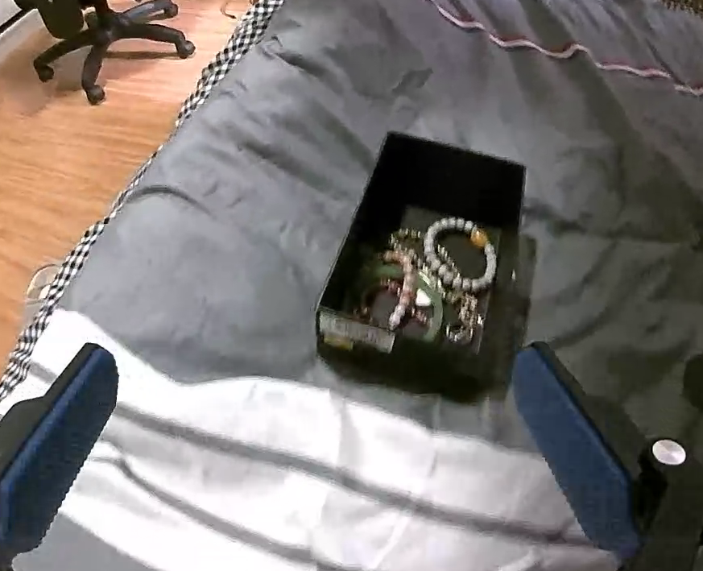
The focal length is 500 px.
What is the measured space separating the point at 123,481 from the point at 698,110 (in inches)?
27.60

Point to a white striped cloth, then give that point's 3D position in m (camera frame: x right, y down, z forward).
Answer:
(283,486), at (-0.037, 0.116, 0.268)

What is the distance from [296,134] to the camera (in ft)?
1.34

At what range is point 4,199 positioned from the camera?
3.843 feet

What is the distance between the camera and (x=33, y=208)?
1.15 m

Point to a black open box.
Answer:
(448, 171)

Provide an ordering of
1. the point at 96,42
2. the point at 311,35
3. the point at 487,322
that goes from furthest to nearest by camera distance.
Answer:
the point at 96,42
the point at 311,35
the point at 487,322

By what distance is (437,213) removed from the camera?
435mm

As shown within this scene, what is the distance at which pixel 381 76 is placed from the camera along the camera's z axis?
44.2 cm

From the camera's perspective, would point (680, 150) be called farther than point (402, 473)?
Yes

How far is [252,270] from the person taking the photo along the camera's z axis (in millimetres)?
356

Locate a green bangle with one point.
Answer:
(432, 304)

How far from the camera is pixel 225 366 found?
12.52 inches

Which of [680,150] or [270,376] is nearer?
[270,376]

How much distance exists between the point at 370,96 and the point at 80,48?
5.679 ft

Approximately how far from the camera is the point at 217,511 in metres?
0.26

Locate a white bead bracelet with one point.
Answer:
(458, 254)

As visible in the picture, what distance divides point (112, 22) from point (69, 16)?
0.856 feet

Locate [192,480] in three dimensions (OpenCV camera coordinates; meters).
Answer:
(-0.091, 0.118, 0.269)

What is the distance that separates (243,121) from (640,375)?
382mm

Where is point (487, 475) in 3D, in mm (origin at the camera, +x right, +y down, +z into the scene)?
(82, 116, 277)

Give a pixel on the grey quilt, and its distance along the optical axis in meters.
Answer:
(686, 163), 0.445 meters
